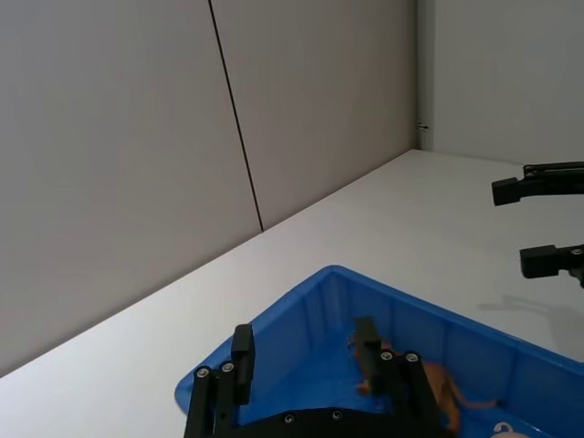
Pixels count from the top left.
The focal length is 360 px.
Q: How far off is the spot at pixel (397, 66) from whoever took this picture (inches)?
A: 27.1 inches.
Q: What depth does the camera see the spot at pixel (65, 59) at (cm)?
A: 35.2 centimeters.
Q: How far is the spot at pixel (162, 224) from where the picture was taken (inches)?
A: 18.2 inches.
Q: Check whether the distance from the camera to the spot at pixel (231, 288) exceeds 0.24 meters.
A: Yes.
